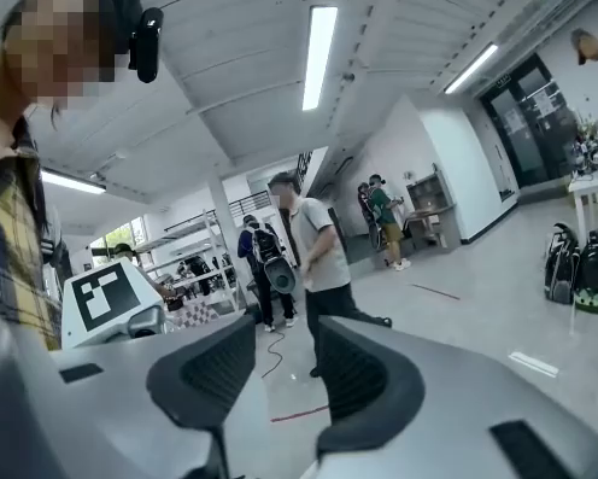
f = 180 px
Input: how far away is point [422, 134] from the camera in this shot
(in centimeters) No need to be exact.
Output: ~252 centimeters
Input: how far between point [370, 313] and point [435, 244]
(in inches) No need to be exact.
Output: ~87 inches
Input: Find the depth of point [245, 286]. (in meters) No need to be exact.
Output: ~2.99 meters
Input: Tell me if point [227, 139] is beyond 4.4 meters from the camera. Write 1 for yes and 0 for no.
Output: 0
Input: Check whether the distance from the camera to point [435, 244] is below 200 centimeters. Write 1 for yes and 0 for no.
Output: 0
